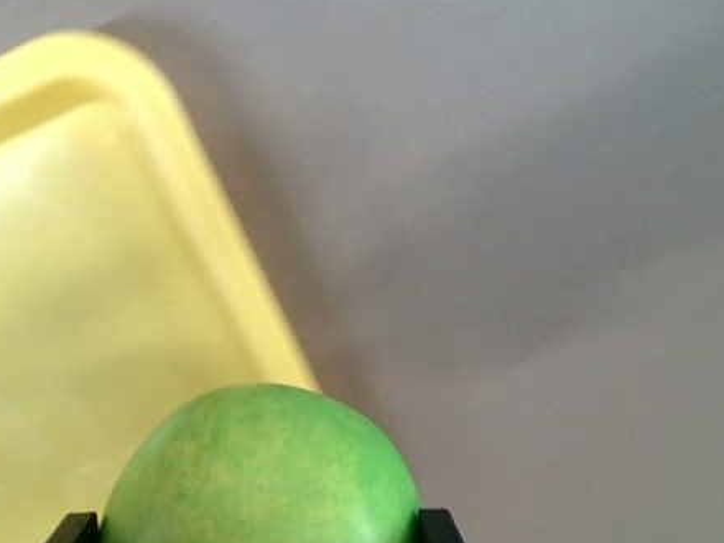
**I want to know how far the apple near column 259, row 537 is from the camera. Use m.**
0.127 meters

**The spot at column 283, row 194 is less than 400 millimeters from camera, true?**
yes

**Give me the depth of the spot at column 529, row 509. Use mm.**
331 millimeters

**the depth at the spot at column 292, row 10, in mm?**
238 millimeters

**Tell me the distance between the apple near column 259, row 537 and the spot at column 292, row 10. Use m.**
0.187 meters

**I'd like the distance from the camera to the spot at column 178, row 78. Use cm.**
24.1 centimeters

